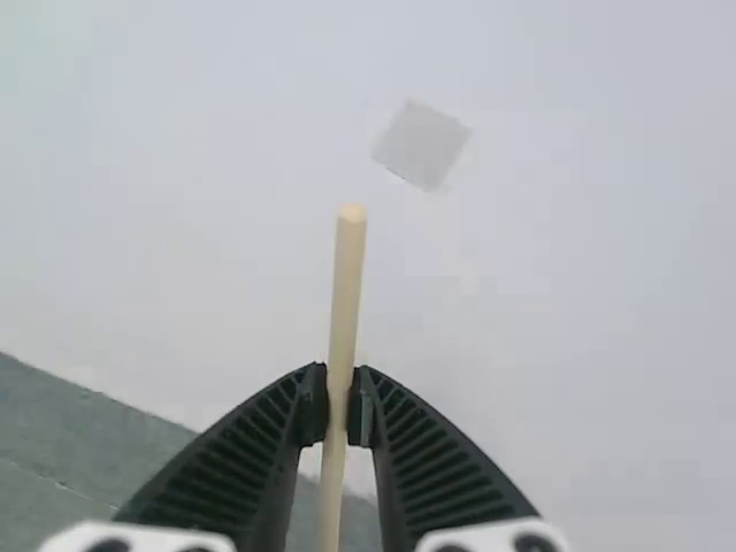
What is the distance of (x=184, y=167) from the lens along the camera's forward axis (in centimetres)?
41.4

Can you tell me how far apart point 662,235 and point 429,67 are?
0.201 metres

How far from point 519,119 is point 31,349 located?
0.476 m

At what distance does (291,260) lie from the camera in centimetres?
41.7

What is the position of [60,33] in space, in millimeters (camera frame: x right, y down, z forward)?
(-226, -178, 390)

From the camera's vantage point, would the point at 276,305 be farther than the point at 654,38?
Yes

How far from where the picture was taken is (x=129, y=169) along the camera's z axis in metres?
0.423

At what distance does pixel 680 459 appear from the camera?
16.36 inches

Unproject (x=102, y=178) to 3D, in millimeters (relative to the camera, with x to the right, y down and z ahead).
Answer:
(-213, -77, 430)

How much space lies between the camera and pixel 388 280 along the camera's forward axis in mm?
408

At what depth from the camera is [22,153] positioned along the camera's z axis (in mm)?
436

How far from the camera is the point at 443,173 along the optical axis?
0.382m

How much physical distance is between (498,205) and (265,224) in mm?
180

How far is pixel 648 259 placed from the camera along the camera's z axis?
375 millimetres

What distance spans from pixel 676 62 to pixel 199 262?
371 mm

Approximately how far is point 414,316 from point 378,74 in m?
0.183

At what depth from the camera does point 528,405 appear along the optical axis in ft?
1.389

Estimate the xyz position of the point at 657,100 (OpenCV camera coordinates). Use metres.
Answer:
(0.194, -0.114, 0.347)

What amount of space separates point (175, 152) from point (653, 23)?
0.346 meters
